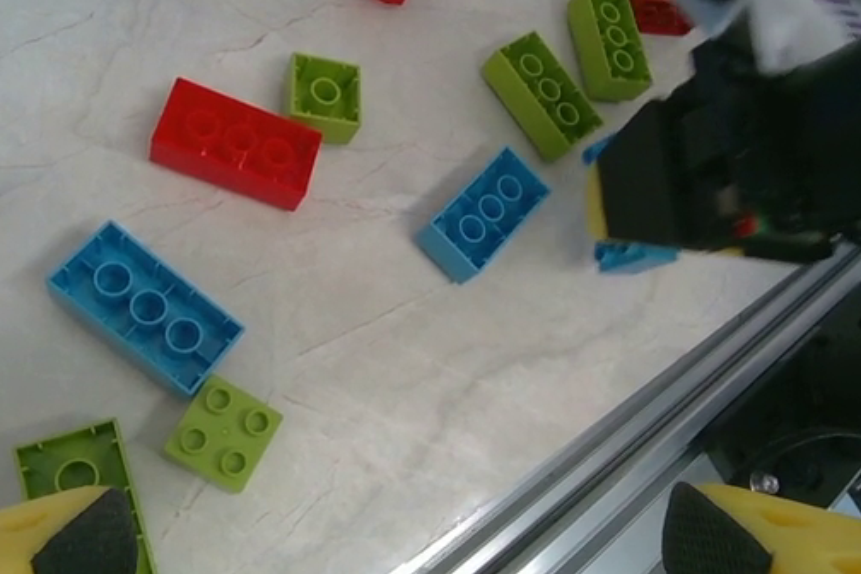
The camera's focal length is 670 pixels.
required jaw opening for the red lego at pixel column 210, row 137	3.5 centimetres
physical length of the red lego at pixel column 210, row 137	6.3 centimetres
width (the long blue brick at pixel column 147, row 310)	3.3 centimetres
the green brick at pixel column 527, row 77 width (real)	3.7 centimetres
